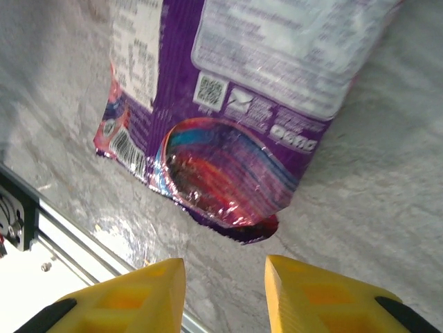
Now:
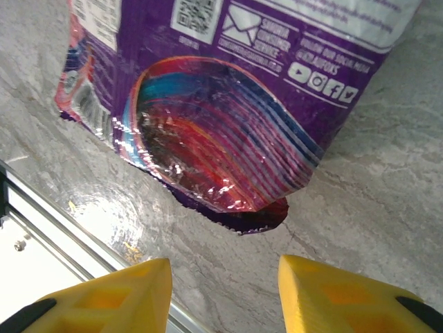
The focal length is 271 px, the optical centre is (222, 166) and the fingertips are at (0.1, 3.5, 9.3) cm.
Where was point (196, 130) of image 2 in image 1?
[210, 167]
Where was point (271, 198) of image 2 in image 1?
[264, 214]
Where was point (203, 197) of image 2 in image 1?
[215, 215]
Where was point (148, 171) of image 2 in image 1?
[171, 197]
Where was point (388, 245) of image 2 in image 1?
[359, 252]
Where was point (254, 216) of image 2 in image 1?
[253, 230]
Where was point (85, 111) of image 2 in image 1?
[121, 151]
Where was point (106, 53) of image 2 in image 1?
[142, 110]
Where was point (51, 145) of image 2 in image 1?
[83, 176]
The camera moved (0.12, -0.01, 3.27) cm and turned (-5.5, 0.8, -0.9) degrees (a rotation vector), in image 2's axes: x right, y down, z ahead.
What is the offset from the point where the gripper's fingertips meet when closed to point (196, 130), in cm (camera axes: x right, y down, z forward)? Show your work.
In image 1: (210, 167)
Lens distortion: small, but there's too little parallax to triangulate reliably
Depth by eye: about 7.9 cm
Right of the camera = (x - centre x) * depth / focal length = (196 - 222) * 7.9 / 271 = -0.8 cm
Down from the camera = (y - centre y) * depth / focal length = (130 - 166) * 7.9 / 271 = -1.0 cm
From the fingertips = (right, down, depth) - fingertips = (-0.8, -1.0, 7.9) - (0.1, 3.5, 9.3) = (-0.9, -4.5, -1.4) cm
Between the fingers? no
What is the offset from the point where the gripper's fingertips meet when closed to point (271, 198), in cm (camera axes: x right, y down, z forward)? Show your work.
In image 1: (264, 214)
Lens distortion: small
Corrected for the turn = (264, 214) rotated by (5.5, -0.8, 0.9) degrees = (259, 188)
Disparity in x = 259 - 271 = -12 px
Pixels from centre = 259 - 222 = 37 px
Depth = (focal length * move right - pixels from centre * move ahead) / disparity = (271 * 0.12 - 37 * 3.27) / (-12) = (32.52 - 120.99) / (-12) = -88.47 / (-12) = 7.4 cm
Right of the camera = (x - centre x) * depth / focal length = (271 - 222) * 7.4 / 271 = 1.3 cm
Down from the camera = (y - centre y) * depth / focal length = (198 - 166) * 7.4 / 271 = 0.9 cm
From the fingertips = (right, down, depth) - fingertips = (1.3, 0.9, 7.4) - (0.1, 3.5, 9.3) = (1.2, -2.6, -1.9) cm
Between the fingers? no
